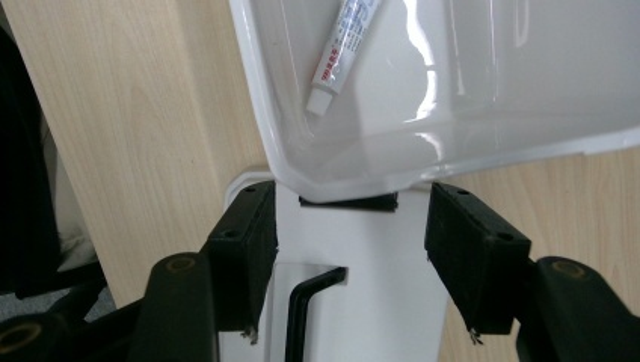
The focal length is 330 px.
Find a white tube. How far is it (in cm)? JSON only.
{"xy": [325, 88], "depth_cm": 22.2}
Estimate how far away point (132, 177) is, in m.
0.251
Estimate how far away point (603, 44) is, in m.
0.244
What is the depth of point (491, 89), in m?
0.250
